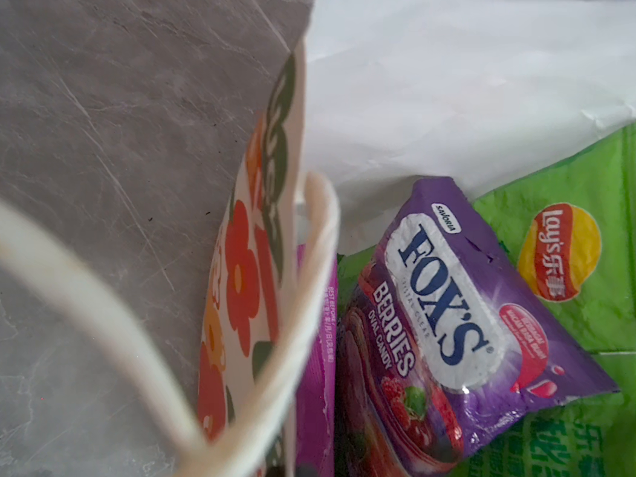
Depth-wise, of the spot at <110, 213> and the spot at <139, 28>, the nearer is the spot at <110, 213>.
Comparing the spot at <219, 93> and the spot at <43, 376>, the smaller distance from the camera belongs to the spot at <43, 376>.
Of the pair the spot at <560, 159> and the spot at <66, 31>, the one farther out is the spot at <66, 31>.
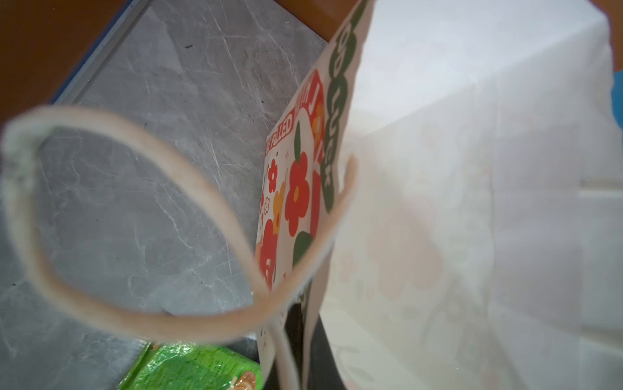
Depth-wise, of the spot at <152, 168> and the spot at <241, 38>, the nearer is the spot at <152, 168>.
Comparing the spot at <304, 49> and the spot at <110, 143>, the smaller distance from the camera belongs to the spot at <110, 143>.
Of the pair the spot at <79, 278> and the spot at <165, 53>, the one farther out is the spot at <165, 53>.
